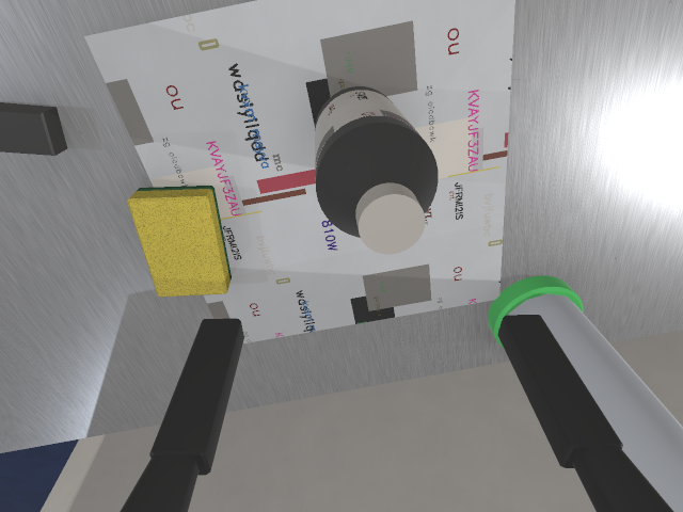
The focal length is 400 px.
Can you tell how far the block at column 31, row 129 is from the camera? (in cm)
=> 27.4 centimetres
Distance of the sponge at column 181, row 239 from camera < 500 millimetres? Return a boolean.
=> true
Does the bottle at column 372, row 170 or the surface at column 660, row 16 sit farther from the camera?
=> the surface at column 660, row 16
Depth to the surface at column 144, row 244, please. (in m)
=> 0.319 metres
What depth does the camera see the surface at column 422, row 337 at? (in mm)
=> 429 millimetres
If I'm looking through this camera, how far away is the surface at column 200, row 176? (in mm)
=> 317 millimetres
